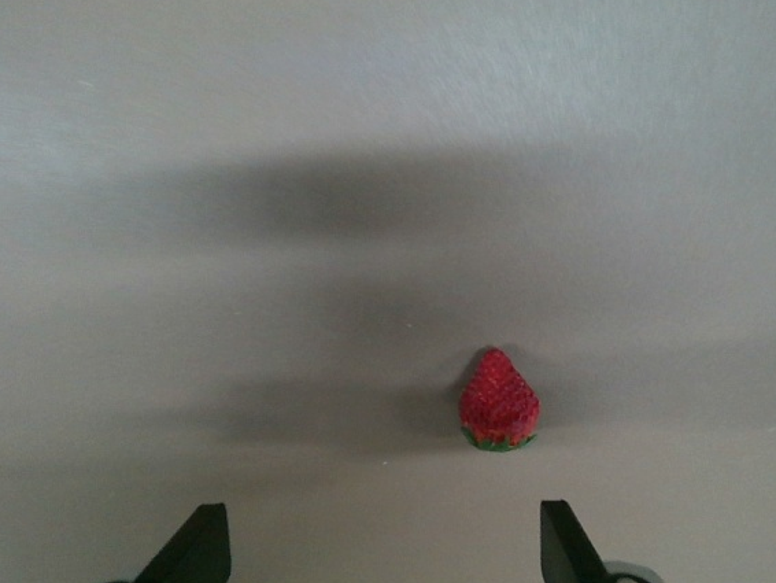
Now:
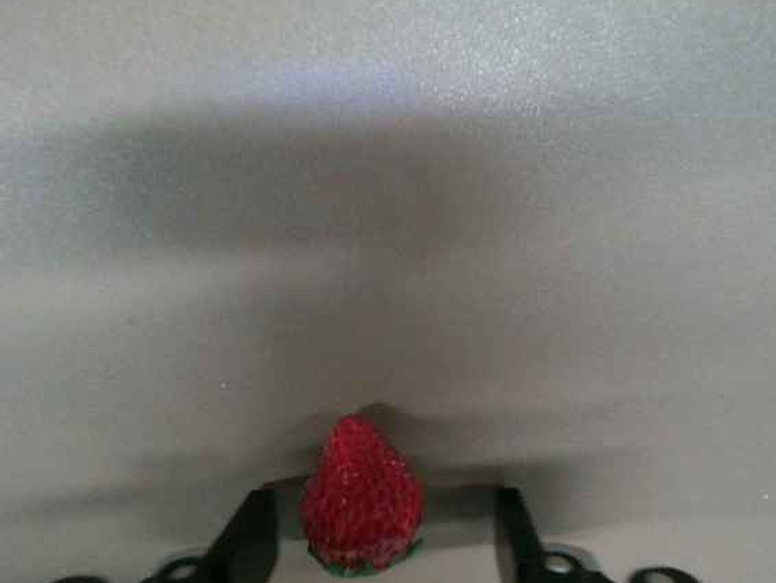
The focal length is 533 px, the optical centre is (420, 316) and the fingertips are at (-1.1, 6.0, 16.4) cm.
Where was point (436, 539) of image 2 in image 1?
[546, 436]
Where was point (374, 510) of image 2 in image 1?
[514, 405]
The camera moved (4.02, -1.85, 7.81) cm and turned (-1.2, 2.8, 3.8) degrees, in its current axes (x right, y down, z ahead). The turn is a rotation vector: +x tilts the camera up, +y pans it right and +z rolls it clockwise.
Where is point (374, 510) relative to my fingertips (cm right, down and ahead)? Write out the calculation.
Match in image 1: (514, 405)
Lens distortion: small
Without the rotation = (514, 405) rotated by (1.2, -2.8, -3.8) degrees = (492, 387)
Parallax in y = 387 − 510 = -123 px
Pixels from centre = 387 − 316 = 71 px
Depth = (focal length × move down − pixels from centre × move ahead) / parallax = (533 × (-1.85) − 71 × 7.81) / (-123) = (-986.05 − 554.51) / (-123) = -1540.56 / (-123) = 12.5 cm
Right of the camera = (x − centre x) × depth / focal length = (374 − 420) × 12.5 / 533 = -1.1 cm
Down from the camera = (y − centre y) × depth / focal length = (510 − 316) × 12.5 / 533 = 4.5 cm
Offset = (right, down, depth) − fingertips = (-1.1, 4.5, 12.5) − (-1.1, 6.0, 16.4) = (0.0, -1.5, -3.9) cm
Between the fingers? no
